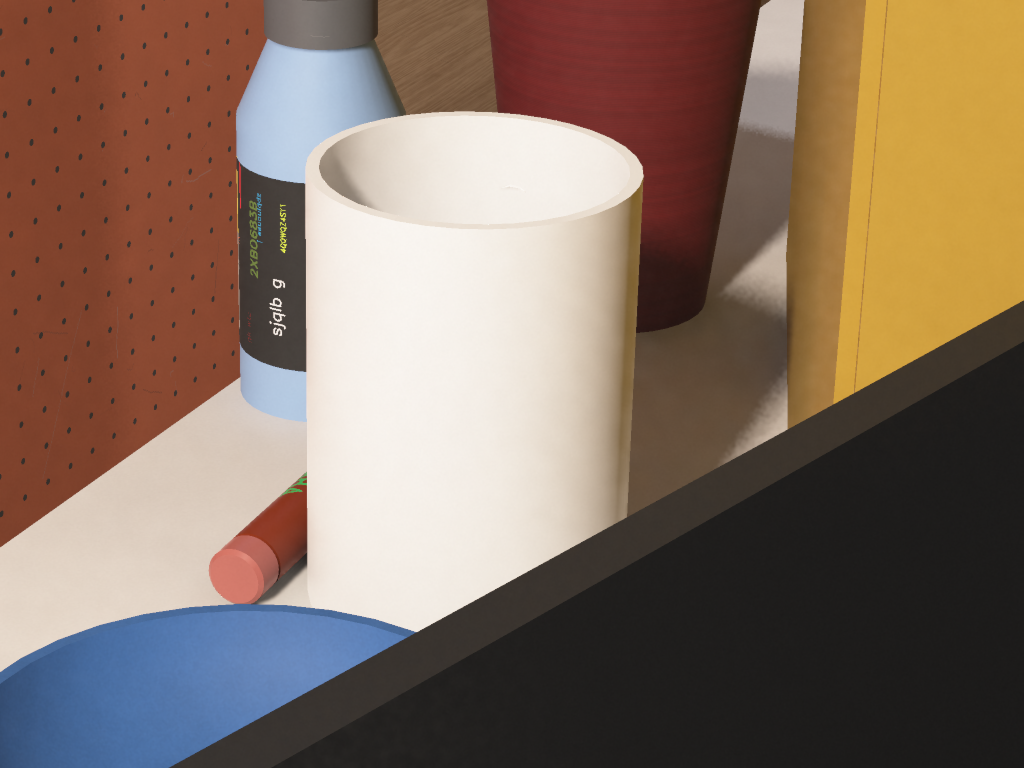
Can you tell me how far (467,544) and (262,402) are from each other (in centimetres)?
14.9

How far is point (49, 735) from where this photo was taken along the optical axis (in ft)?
1.908

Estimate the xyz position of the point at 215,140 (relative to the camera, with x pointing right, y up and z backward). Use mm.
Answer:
(-133, 109, -1250)

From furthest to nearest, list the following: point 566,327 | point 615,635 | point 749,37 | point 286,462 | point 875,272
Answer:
point 749,37 > point 286,462 > point 566,327 > point 875,272 > point 615,635

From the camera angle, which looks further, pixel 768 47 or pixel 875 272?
pixel 768 47

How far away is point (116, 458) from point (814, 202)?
2.036 ft

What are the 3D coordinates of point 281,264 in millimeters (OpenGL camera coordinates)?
(-61, 32, -742)

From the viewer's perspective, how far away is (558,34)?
775mm

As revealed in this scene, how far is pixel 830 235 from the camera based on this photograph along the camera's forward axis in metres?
0.565

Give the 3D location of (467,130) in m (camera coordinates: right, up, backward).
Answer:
(-0.011, 0.060, -0.665)

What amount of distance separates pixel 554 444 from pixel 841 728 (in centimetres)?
24.2

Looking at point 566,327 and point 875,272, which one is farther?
point 566,327

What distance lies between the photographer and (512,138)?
2.182 ft

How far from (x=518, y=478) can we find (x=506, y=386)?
23 mm

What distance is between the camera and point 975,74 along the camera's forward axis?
478 millimetres

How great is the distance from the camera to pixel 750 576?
0.355 meters

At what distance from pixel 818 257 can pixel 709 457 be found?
13.6 centimetres

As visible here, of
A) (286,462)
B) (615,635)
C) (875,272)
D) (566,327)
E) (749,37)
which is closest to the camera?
(615,635)

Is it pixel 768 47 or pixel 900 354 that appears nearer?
pixel 900 354

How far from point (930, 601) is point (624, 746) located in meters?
0.072

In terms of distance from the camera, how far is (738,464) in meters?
0.358

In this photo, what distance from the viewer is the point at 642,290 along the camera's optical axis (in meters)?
0.813

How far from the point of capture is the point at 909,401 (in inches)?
14.82
